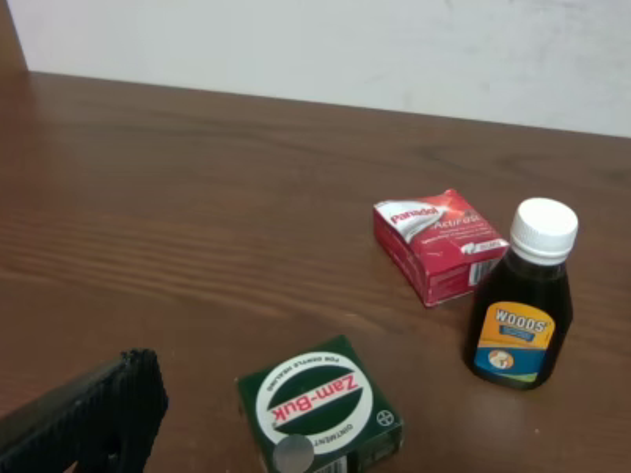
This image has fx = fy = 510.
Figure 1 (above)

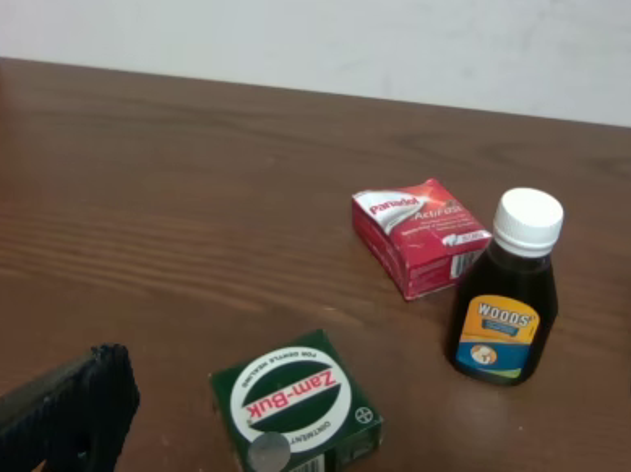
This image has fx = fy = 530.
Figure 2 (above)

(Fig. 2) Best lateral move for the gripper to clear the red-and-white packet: left.
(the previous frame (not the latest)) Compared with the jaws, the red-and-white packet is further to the right in the image.
